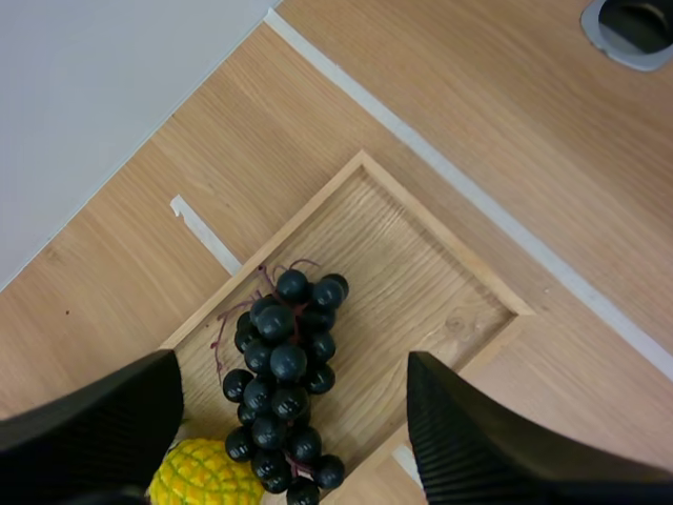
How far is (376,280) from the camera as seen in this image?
0.951 ft

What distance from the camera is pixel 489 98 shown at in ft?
0.98

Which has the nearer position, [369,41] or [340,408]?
[340,408]

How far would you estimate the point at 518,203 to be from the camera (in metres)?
0.29

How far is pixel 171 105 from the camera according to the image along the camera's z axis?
0.34m

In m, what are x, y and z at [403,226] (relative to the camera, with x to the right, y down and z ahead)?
(0.046, -0.021, 0.291)

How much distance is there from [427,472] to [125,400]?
0.07 metres

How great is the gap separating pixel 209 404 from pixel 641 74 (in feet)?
1.28

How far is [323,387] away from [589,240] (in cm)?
20.5

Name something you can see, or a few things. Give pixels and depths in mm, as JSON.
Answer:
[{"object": "tray", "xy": [420, 278], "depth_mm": 285}, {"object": "grapes", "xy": [283, 382], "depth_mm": 232}, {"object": "pineapple", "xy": [206, 479], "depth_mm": 240}]

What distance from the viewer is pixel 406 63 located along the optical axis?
314mm

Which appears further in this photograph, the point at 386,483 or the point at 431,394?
the point at 386,483

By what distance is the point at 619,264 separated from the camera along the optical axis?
0.27 metres

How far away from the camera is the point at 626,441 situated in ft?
0.85

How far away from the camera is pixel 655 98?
280 millimetres

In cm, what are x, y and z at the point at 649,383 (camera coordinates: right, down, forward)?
(20.0, 8.2, 26.0)

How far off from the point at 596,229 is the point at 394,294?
0.14 m

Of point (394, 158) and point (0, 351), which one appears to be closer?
point (394, 158)
